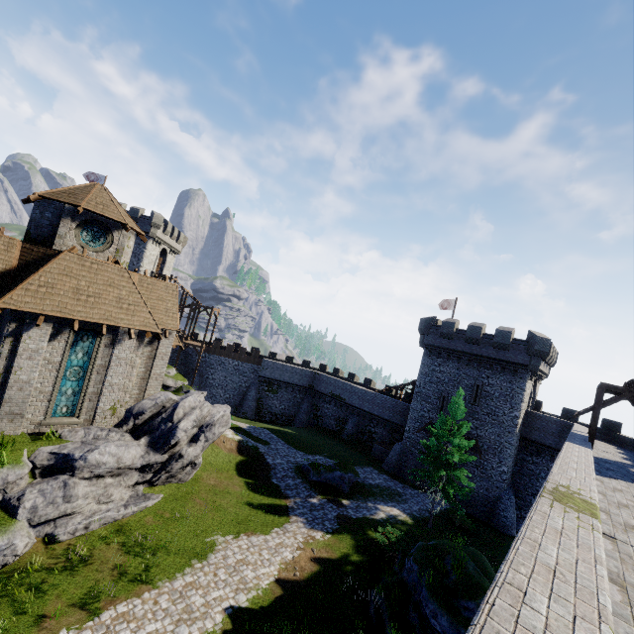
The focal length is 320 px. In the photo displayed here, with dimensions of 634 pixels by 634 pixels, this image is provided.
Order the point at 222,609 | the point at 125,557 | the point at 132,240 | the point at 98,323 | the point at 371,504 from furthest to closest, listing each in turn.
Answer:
the point at 371,504 > the point at 132,240 > the point at 98,323 > the point at 125,557 > the point at 222,609

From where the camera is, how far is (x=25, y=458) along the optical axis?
14023 mm

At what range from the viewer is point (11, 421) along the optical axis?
14.7 m

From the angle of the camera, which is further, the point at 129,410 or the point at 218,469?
the point at 218,469

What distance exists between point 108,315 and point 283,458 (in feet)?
64.1

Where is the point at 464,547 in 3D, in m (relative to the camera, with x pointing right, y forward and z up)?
(8.73, 18.81, -13.67)

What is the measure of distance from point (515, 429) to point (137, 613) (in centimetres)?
2940

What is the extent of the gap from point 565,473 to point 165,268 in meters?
53.8

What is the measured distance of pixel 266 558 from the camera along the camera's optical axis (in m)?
16.9

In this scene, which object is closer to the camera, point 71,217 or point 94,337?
point 94,337

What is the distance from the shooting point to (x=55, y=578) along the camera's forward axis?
12.6m

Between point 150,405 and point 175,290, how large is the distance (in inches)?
347

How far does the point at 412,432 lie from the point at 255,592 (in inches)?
914

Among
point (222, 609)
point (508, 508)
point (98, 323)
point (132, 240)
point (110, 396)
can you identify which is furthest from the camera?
point (508, 508)

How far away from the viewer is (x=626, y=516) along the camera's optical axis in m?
9.73

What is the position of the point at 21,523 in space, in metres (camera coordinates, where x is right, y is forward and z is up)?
(-11.94, 12.80, -8.34)

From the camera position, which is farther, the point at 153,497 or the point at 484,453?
the point at 484,453

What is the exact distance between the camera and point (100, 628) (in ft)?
37.5

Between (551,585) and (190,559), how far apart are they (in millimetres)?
17244

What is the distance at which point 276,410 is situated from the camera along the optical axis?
47.8 metres

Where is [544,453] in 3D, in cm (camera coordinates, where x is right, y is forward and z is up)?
(2069, 2884, -1239)

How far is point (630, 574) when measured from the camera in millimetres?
6293

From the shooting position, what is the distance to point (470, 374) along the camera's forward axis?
103ft
